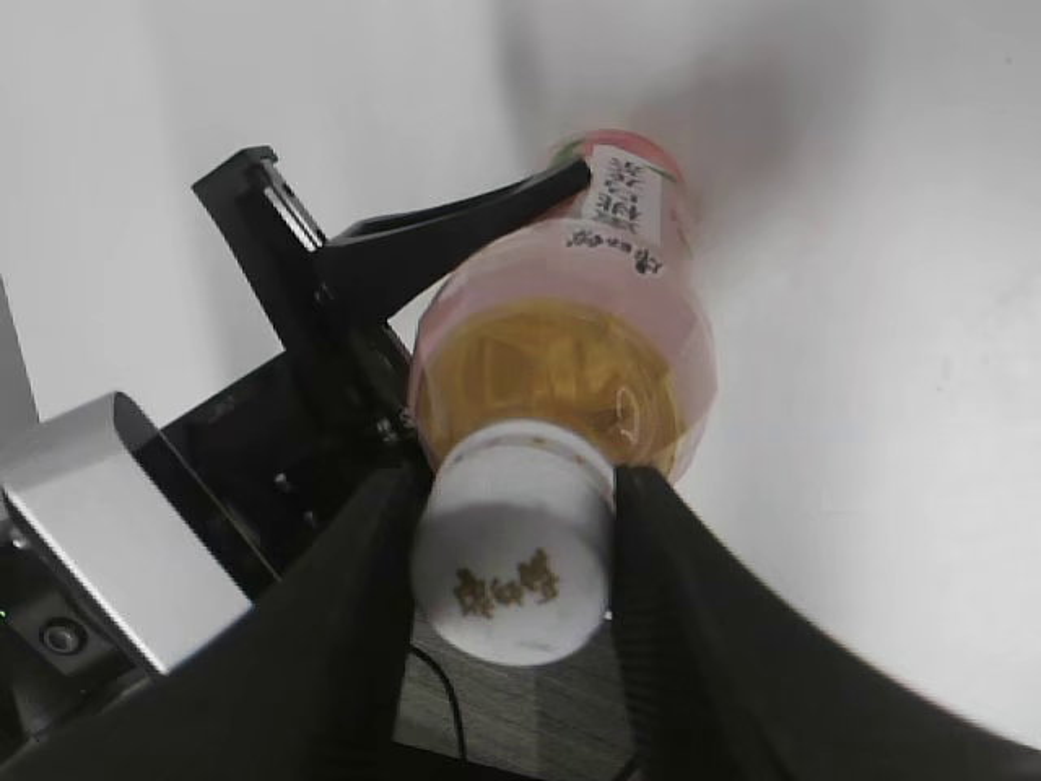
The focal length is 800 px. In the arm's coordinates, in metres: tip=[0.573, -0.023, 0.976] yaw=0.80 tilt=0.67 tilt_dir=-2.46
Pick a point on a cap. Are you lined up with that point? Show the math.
Cap: at (513, 555)
Spot straight below the gripper: (516, 528)
Offset right in the picture ~ 0.006 m
Offset up in the picture ~ 0.002 m
Picture right, in the arm's axes = (cos(yaw), sin(yaw)) = (cos(0.80), sin(0.80)) = (0.697, 0.717)
Picture up, in the arm's axes = (-sin(yaw), cos(yaw)) = (-0.717, 0.697)
Move = offset right * picture right + offset up * picture up = 0.006 * (0.697, 0.717) + 0.002 * (-0.717, 0.697) = (0.003, 0.006) m
Goal = tip + move = (0.573, -0.023) + (0.003, 0.006) = (0.576, -0.017) m
Length of the move = sqrt(0.003**2 + 0.006**2) = 0.007 m
Lined up (within 0.02 m)? 0.007 < 0.02, so yes
